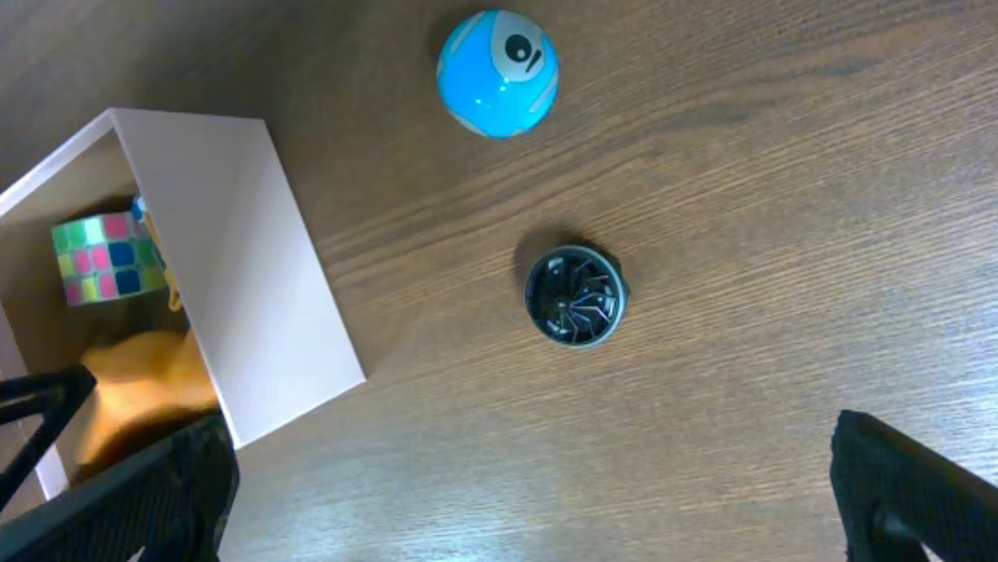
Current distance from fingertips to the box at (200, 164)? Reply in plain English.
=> Around 30.9 centimeters to the box at (200, 164).
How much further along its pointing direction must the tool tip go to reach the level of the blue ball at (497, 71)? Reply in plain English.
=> Estimated 20.1 centimeters.
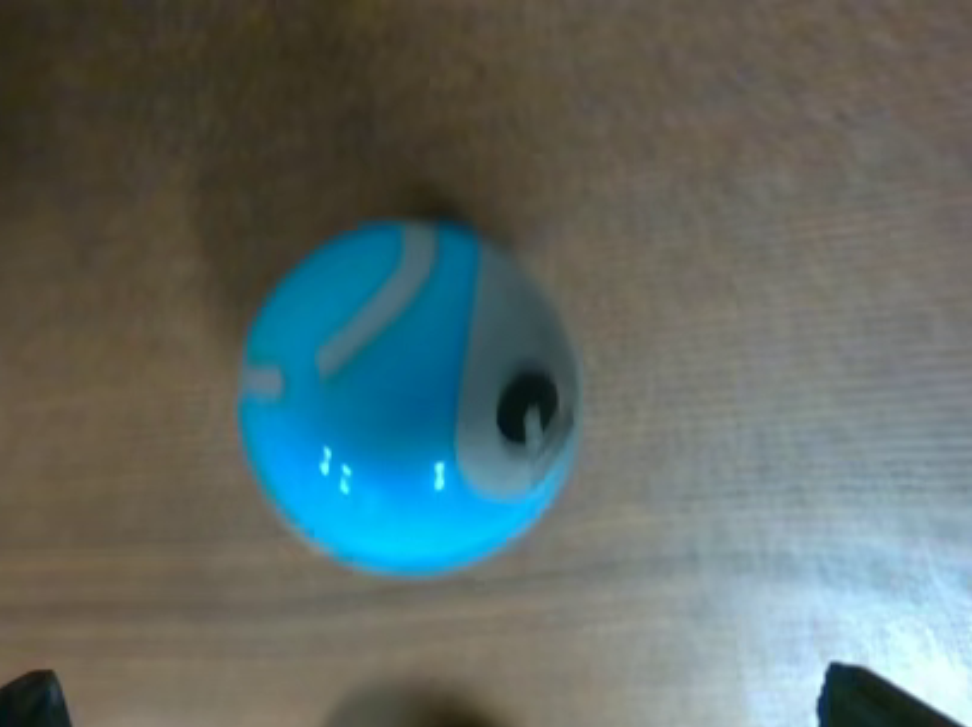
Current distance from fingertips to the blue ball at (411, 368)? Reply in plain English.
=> Around 4.8 centimeters to the blue ball at (411, 368).
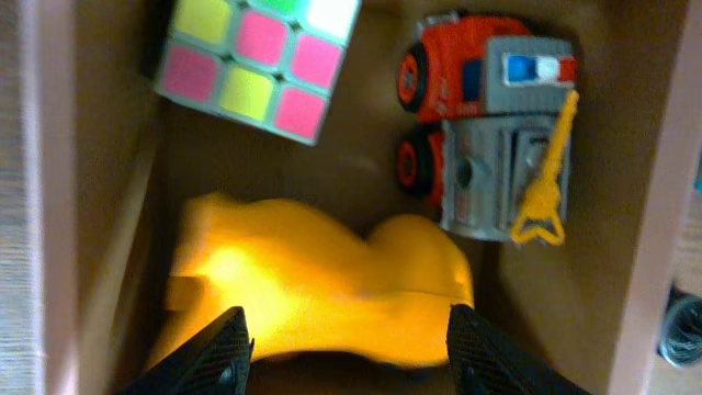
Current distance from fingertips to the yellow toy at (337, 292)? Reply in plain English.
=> Around 3.7 centimeters to the yellow toy at (337, 292).
